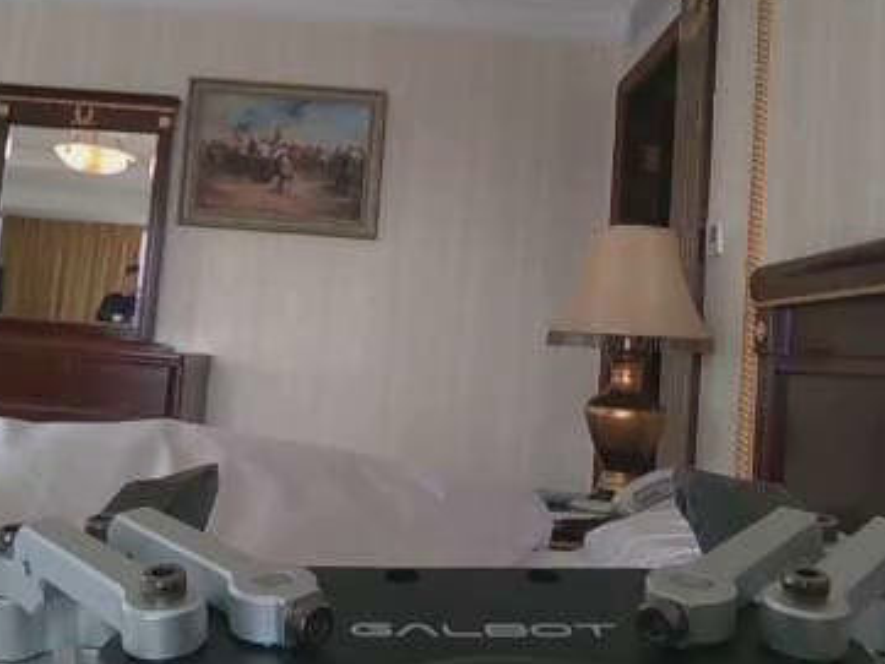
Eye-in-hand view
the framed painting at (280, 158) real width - 0.76m.
